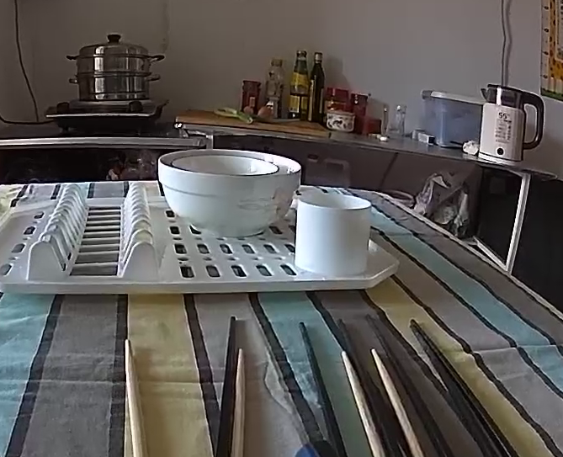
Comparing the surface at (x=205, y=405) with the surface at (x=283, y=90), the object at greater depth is the surface at (x=283, y=90).
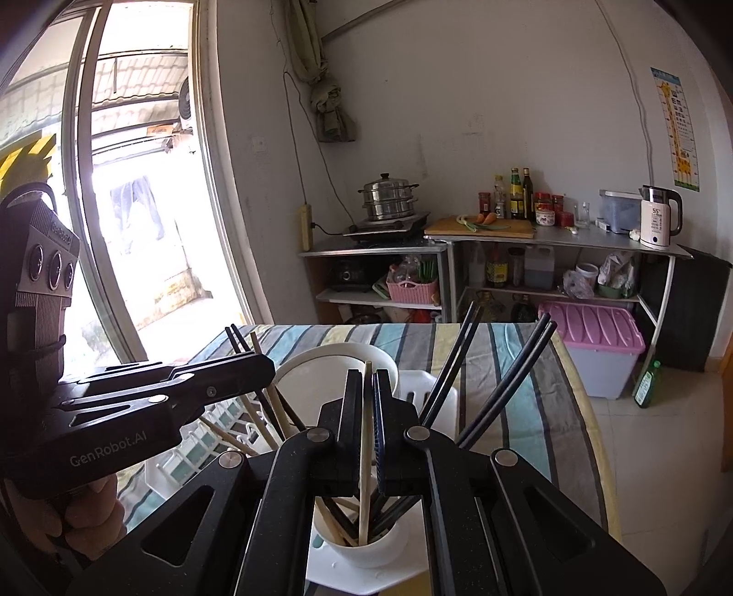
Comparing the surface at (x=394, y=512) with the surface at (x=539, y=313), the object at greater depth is the surface at (x=539, y=313).
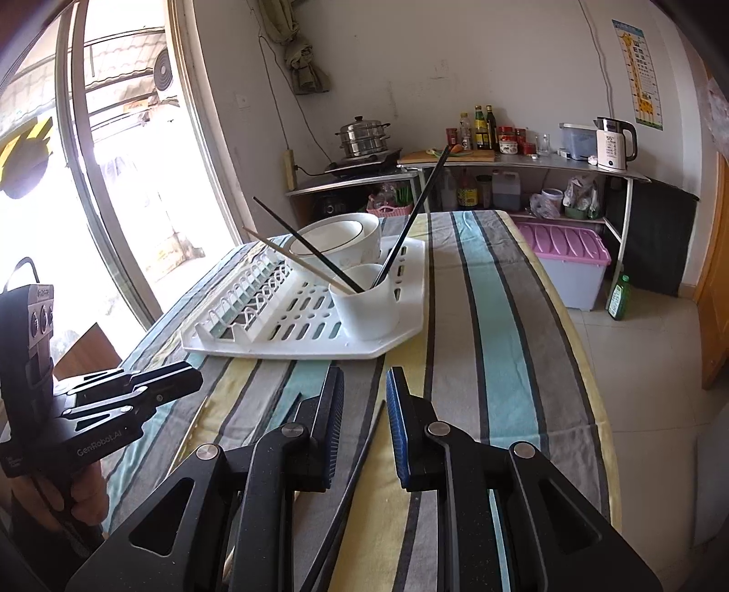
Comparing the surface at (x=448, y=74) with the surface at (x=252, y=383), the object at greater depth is the surface at (x=448, y=74).
